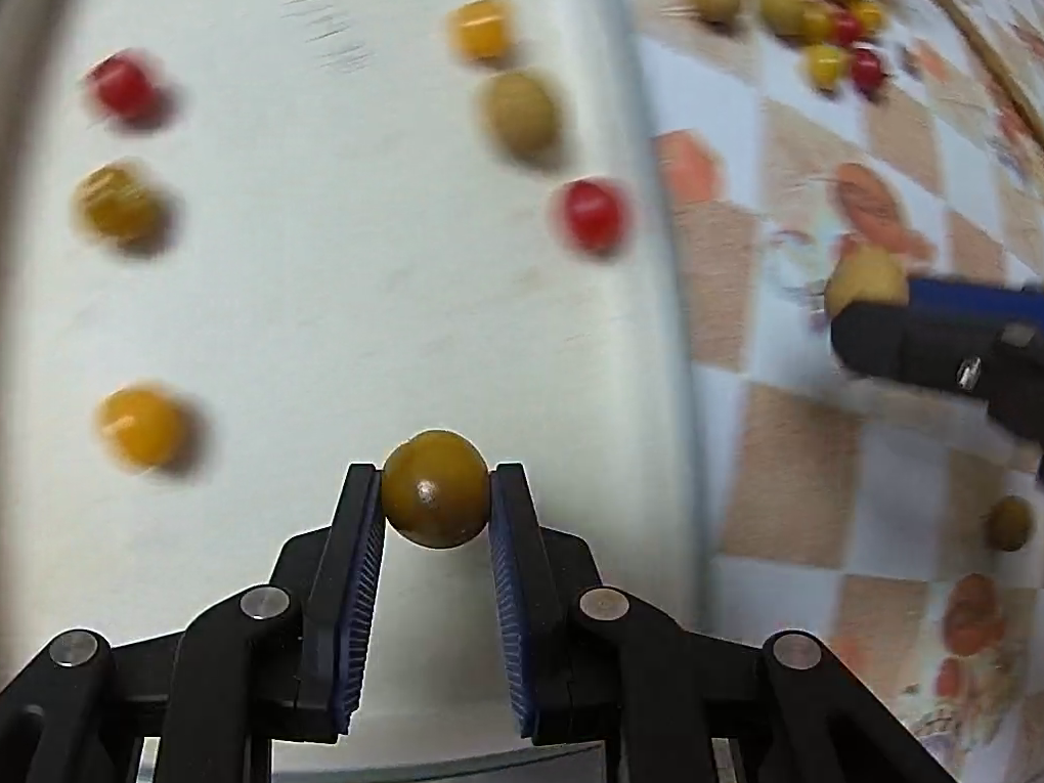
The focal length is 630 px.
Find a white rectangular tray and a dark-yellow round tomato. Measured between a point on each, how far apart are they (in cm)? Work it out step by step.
White rectangular tray: pixel (309, 277), depth: about 17.8 cm
Dark-yellow round tomato: pixel (434, 487), depth: about 10.9 cm
Gap in the image plane: about 5.5 cm
Depth gap = 17.8 - 10.9 = 6.9 cm
Total distance = sqrt(gap in the image plane^2 + depth gap^2) = sqrt(5.5^2 + 6.9^2) = 8.8 cm
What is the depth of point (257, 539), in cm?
15.8
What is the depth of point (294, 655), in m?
0.071
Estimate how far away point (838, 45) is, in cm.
25.7
